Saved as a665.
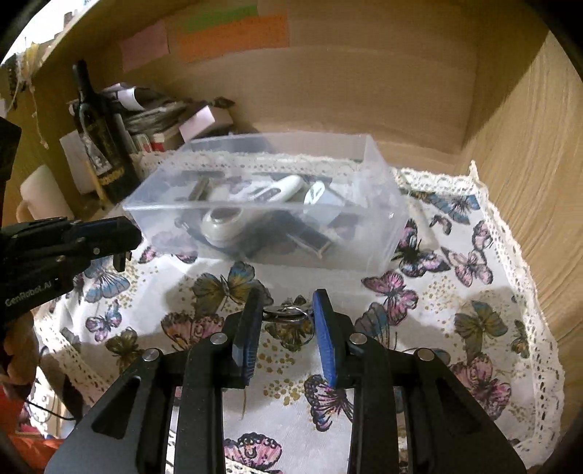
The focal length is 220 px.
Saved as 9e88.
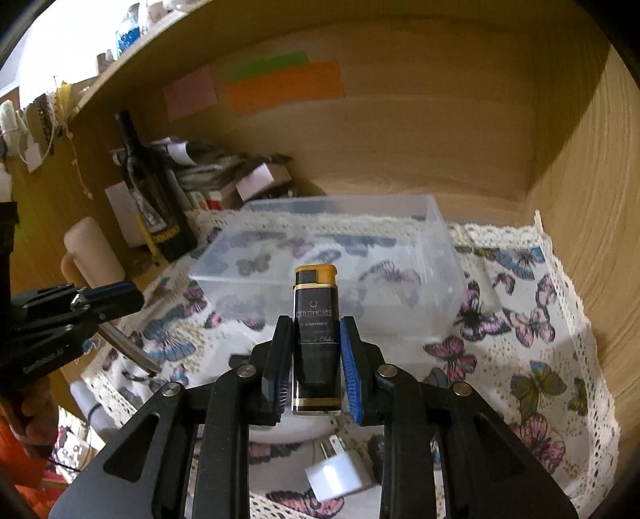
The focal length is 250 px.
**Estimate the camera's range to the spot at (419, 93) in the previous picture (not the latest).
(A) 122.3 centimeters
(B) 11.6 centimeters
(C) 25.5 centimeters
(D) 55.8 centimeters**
C

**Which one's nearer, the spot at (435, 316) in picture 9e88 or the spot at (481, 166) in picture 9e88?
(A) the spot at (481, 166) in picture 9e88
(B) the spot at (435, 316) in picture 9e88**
B

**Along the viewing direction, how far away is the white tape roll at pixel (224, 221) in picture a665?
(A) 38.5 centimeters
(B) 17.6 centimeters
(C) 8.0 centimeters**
B

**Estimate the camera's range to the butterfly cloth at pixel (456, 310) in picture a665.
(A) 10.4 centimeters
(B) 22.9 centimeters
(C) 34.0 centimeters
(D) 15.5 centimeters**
D

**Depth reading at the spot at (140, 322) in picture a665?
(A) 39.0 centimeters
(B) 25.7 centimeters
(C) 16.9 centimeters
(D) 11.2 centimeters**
C

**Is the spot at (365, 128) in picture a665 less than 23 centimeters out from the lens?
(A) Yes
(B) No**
B

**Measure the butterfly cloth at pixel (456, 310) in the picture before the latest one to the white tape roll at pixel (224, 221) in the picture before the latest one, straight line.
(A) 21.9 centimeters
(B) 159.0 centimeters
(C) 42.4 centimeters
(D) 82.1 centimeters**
A

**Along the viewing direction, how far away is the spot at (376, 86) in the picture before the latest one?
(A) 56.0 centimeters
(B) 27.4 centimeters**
B

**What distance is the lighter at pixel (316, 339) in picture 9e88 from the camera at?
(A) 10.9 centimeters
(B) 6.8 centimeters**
A

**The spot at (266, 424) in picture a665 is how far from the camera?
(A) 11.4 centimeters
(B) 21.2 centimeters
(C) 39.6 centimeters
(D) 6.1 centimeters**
A

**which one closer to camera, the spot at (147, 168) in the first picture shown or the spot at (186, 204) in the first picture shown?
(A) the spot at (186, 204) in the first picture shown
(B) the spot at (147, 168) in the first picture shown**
A

